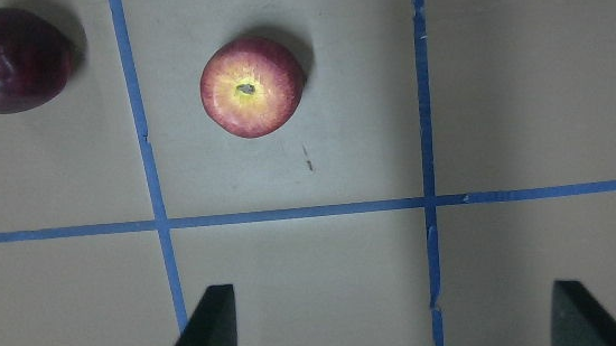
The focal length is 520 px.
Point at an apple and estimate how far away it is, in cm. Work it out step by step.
Position in the image: (253, 77)
Edge pixels: (219, 125), (283, 47)
Apparent size = sqrt((283 - 219)**2 + (125 - 47)**2) = 101 px
Real size ~ 7.5 cm
Distance from the camera = focal length * real size / apparent size = 520 * 7.5 / 101 = 38.6 cm
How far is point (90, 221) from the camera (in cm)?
47.0
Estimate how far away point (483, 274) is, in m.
0.486
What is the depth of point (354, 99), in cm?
43.7
